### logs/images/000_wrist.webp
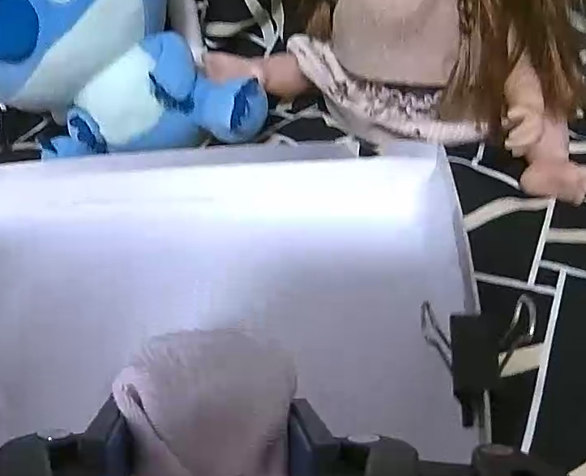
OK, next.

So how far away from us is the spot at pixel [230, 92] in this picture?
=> ~32.9 centimetres
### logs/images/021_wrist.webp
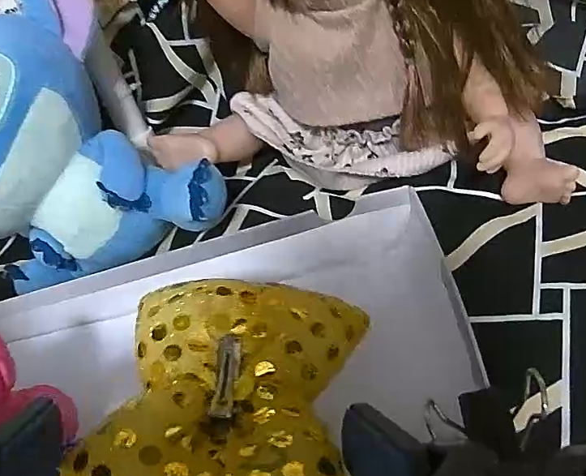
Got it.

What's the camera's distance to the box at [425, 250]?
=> ~25.8 centimetres
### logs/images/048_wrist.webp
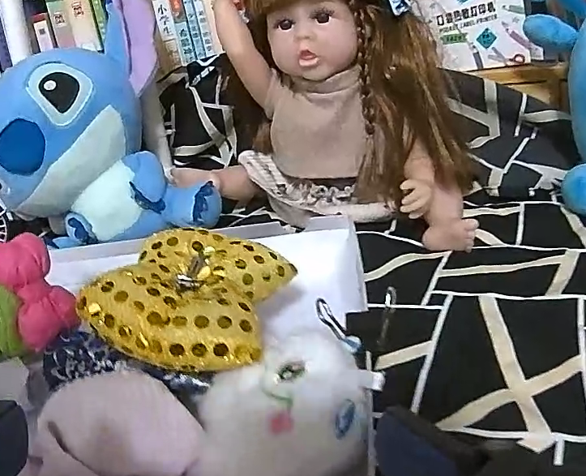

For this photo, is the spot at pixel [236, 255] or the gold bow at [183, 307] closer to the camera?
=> The gold bow at [183, 307]
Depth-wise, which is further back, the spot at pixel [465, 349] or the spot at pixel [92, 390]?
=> The spot at pixel [465, 349]
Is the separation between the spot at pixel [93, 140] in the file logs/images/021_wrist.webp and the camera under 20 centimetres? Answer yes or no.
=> No
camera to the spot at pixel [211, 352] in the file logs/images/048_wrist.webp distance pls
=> ~23.8 centimetres
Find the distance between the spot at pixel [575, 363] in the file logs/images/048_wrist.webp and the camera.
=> ~27.6 centimetres
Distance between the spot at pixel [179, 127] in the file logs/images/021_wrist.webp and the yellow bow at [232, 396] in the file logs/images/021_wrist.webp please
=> ~27.7 centimetres
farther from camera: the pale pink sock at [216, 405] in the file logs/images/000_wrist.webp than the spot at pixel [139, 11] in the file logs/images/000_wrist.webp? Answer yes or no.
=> No
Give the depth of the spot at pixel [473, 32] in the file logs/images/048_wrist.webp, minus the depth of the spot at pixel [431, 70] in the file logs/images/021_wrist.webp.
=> 20.4 centimetres
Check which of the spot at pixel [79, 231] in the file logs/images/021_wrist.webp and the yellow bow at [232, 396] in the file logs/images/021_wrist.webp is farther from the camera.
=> The spot at pixel [79, 231] in the file logs/images/021_wrist.webp
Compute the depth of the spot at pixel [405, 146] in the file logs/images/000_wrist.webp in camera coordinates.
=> ~30.0 centimetres
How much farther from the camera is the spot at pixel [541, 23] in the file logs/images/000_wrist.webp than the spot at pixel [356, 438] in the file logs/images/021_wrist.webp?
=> 15.5 centimetres
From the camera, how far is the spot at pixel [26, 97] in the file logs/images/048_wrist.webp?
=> ~40.7 centimetres
